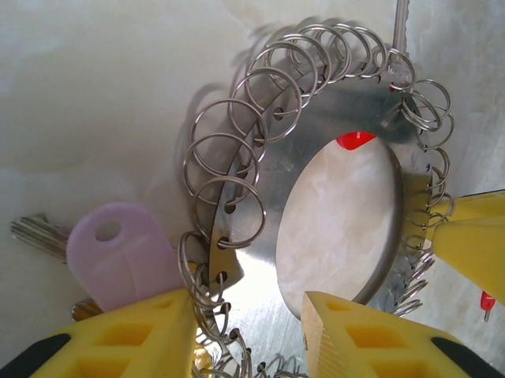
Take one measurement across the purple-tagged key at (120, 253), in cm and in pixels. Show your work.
True size ≈ 2.5 cm
Edge pixels: (70, 270), (166, 238)
Size in pixels = √((166 - 70)² + (270 - 238)²) = 101 px
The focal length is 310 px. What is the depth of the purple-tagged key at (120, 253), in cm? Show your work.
Depth = focal length × true size / size in pixels = 310 × 2.5 / 101 = 7.7 cm
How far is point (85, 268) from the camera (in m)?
0.08
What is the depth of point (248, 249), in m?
0.10
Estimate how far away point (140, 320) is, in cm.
7.2
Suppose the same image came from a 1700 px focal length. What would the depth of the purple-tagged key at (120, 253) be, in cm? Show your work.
Depth = focal length × true size / size in pixels = 1700 × 2.5 / 101 = 42.1 cm
